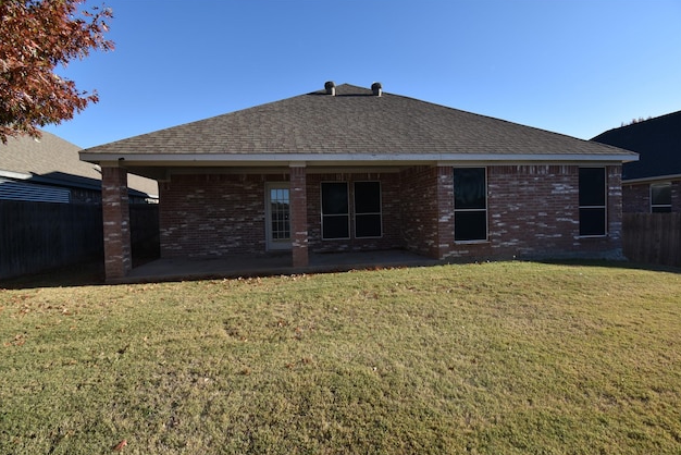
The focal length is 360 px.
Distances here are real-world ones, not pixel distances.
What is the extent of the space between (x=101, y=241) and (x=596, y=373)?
14.8 metres

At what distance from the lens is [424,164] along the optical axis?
1011cm

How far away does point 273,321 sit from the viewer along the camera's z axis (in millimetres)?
5126

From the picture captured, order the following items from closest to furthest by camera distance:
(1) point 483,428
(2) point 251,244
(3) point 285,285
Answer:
(1) point 483,428
(3) point 285,285
(2) point 251,244

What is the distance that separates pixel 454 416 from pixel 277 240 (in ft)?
31.6

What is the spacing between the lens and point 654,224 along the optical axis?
11.2m

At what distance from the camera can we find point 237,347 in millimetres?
4319

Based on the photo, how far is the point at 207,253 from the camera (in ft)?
37.3

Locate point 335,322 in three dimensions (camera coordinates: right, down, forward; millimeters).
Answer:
(-71, 1335, 5096)

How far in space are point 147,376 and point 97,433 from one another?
815 mm

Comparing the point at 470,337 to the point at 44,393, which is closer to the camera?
the point at 44,393

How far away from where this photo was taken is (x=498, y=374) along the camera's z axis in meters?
3.71

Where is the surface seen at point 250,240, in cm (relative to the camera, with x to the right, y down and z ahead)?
(-291, 40, 1171)

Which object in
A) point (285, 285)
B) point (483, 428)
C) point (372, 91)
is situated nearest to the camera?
point (483, 428)

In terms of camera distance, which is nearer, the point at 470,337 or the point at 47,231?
the point at 470,337

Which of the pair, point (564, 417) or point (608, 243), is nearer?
point (564, 417)

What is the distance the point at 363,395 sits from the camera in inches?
131

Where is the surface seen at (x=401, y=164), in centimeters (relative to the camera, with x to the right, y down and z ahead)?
(182, -186, 1074)

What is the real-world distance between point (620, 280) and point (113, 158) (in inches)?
427

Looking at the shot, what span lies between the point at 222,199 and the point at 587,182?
10.8 metres

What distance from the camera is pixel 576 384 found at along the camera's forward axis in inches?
139

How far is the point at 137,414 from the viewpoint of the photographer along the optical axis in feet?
10.2

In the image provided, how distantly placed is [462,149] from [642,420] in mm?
7208
